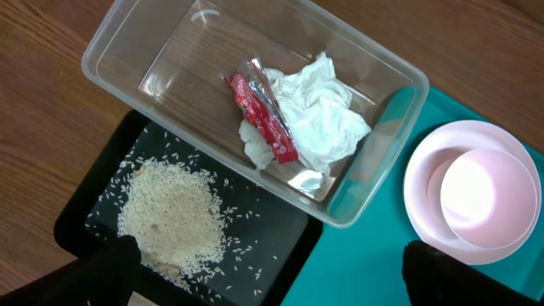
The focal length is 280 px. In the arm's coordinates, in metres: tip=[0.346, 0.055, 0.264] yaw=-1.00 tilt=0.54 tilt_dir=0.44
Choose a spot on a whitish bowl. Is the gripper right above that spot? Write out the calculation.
Whitish bowl: at (476, 200)
Where the gripper would land: (256, 195)
Gap right in the image ≈ 0.298 m
Gap up in the image ≈ -0.005 m
Image right, in the arm's axes = (cos(yaw), sin(yaw)) = (cos(-1.00), sin(-1.00)) = (0.540, -0.841)
Image up, in the arm's axes = (-sin(yaw), cos(yaw)) = (0.841, 0.540)
Move = gap right * image right + gap up * image up = 0.298 * (0.540, -0.841) + (-0.005) * (0.841, 0.540) = (0.157, -0.253) m
Target = tip + move = (0.346, 0.055) + (0.157, -0.253) = (0.503, -0.198) m
Length of the move = sqrt(0.157^2 + (-0.253)^2) = 0.298 m
Lined up (within 0.02 m)? 0.298 >= 0.02, so no
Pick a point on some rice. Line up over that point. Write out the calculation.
Rice: at (174, 217)
Where the gripper would land: (256, 195)
Gap right in the image ≈ -0.105 m
Gap up in the image ≈ -0.029 m
Image right, in the arm's axes = (cos(yaw), sin(yaw)) = (cos(-1.00), sin(-1.00)) = (0.540, -0.841)
Image up, in the arm's axes = (-sin(yaw), cos(yaw)) = (0.841, 0.540)
Move = gap right * image right + gap up * image up = -0.105 * (0.540, -0.841) + (-0.029) * (0.841, 0.540) = (-0.081, 0.073) m
Target = tip + move = (0.346, 0.055) + (-0.081, 0.073) = (0.265, 0.128) m
Length of the move = sqrt((-0.081)^2 + 0.073^2) = 0.109 m
Already lined up (within 0.02 m)? 0.109 >= 0.02, so no
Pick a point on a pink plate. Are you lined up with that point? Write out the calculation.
Pink plate: at (418, 183)
Where the gripper would land: (256, 195)
Gap right in the image ≈ 0.215 m
Gap up in the image ≈ 0.018 m
Image right, in the arm's axes = (cos(yaw), sin(yaw)) = (cos(-1.00), sin(-1.00)) = (0.540, -0.841)
Image up, in the arm's axes = (-sin(yaw), cos(yaw)) = (0.841, 0.540)
Move = gap right * image right + gap up * image up = 0.215 * (0.540, -0.841) + 0.018 * (0.841, 0.540) = (0.131, -0.171) m
Target = tip + move = (0.346, 0.055) + (0.131, -0.171) = (0.477, -0.116) m
Length of the move = sqrt(0.131^2 + (-0.171)^2) = 0.215 m
Lined up (within 0.02 m)? 0.215 >= 0.02, so no
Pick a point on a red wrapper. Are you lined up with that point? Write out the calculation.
Red wrapper: at (263, 110)
Where the gripper would land: (256, 195)
Gap right in the image ≈ 0.005 m
Gap up in the image ≈ 0.101 m
Image right, in the arm's axes = (cos(yaw), sin(yaw)) = (cos(-1.00), sin(-1.00)) = (0.540, -0.841)
Image up, in the arm's axes = (-sin(yaw), cos(yaw)) = (0.841, 0.540)
Move = gap right * image right + gap up * image up = 0.005 * (0.540, -0.841) + 0.101 * (0.841, 0.540) = (0.088, 0.050) m
Target = tip + move = (0.346, 0.055) + (0.088, 0.050) = (0.434, 0.105) m
Length of the move = sqrt(0.088^2 + 0.050^2) = 0.101 m
Lined up (within 0.02 m)? 0.101 >= 0.02, so no
